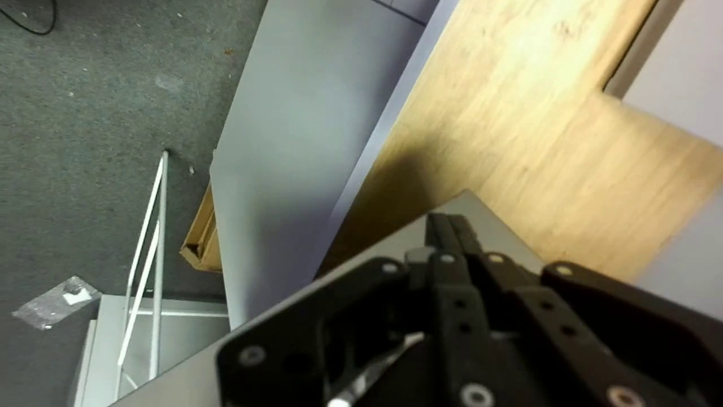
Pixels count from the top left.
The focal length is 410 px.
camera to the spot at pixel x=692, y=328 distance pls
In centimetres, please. ~9.6 centimetres.
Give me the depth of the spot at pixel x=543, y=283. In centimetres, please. ~12.5 centimetres.
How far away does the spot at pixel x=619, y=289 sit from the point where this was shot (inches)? ~4.4 inches.
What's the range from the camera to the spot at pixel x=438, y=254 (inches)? ~5.2 inches.
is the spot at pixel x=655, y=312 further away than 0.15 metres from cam No.
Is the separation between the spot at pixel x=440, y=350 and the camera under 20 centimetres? Yes.
